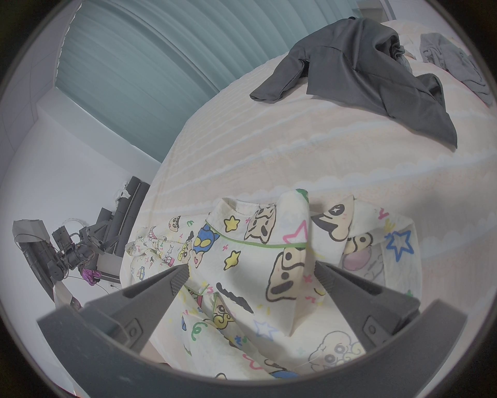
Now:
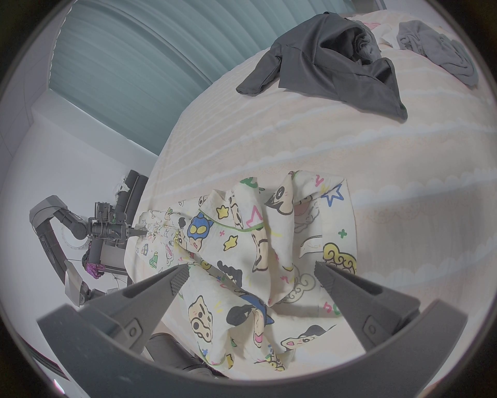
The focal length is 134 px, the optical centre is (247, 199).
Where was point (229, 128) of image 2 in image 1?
[244, 139]
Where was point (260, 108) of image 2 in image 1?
[284, 116]
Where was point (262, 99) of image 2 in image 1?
[284, 107]
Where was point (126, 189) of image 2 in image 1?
[127, 195]
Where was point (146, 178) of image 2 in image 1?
[147, 186]
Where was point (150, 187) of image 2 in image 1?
[150, 199]
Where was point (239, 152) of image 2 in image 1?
[261, 171]
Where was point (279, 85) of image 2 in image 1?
[308, 91]
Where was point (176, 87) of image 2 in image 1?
[182, 95]
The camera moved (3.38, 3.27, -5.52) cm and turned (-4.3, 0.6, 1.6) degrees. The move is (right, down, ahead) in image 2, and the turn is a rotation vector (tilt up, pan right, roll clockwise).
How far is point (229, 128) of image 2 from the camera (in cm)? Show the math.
Same point in image 1: (244, 139)
Lens distortion: too large to triangulate
Depth by eye: about 32.5 cm
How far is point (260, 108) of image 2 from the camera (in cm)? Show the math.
Same point in image 1: (284, 116)
Lens distortion: too large to triangulate
Depth by eye: about 27.6 cm
